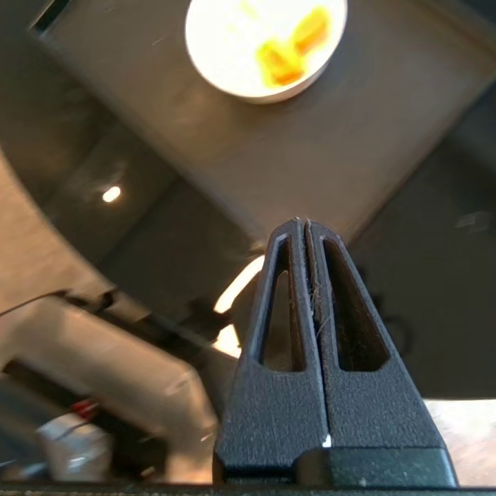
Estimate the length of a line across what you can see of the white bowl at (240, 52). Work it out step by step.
True size ≈ 11.4 cm
Endpoints: (188, 52), (333, 52)
Size in pixels = 333 - 188 = 145 px
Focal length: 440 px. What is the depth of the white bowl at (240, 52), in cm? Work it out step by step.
Depth = focal length × true size / size in pixels = 440 × 11.4 / 145 = 34.6 cm
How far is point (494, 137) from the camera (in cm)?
34.8
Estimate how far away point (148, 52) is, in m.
0.399
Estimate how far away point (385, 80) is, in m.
0.361
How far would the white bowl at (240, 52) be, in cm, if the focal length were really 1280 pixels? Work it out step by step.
Depth = focal length × true size / size in pixels = 1280 × 11.4 / 145 = 100.6 cm
